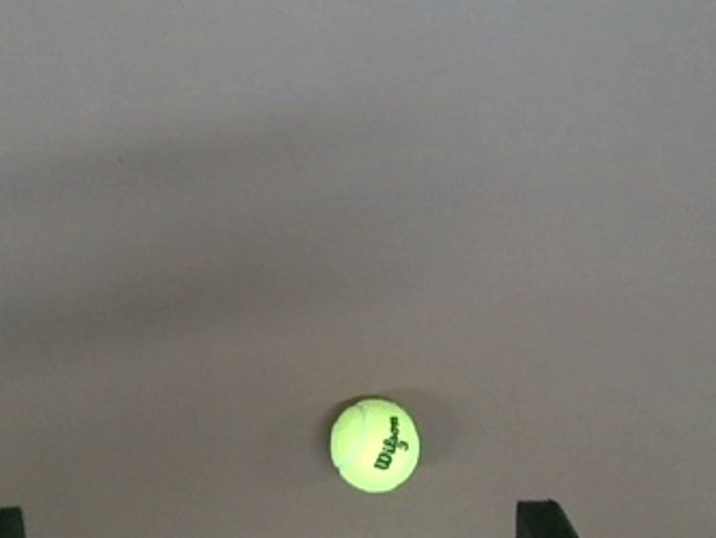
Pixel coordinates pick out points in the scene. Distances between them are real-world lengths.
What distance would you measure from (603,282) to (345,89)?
0.25 m

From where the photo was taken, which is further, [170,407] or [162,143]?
[170,407]

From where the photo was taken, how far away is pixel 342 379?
67.5 cm

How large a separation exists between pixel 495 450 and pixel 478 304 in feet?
0.43

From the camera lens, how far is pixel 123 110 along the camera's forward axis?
1.957ft

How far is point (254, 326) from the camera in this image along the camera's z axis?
65.6 cm

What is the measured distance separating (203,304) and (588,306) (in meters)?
0.30

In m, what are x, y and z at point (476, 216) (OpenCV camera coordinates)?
(0.089, -0.041, 0.637)

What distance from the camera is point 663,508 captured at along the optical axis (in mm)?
729

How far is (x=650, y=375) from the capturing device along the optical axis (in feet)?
2.26

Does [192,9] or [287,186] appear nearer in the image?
[192,9]

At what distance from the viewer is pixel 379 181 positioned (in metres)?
0.62

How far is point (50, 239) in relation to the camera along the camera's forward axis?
62.5 centimetres

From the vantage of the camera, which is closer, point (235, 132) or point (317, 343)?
point (235, 132)

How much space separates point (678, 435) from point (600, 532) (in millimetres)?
108

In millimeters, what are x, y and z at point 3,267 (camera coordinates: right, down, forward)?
(-273, -1, 630)

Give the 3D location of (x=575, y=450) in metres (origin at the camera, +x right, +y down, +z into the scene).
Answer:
(0.179, 0.150, 0.706)

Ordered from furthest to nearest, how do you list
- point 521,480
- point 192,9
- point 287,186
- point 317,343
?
point 521,480 > point 317,343 > point 287,186 > point 192,9

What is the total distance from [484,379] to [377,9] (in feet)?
0.99

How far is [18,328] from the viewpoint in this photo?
2.121 ft

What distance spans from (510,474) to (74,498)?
0.36m

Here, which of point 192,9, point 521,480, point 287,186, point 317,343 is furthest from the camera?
point 521,480

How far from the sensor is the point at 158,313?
649mm
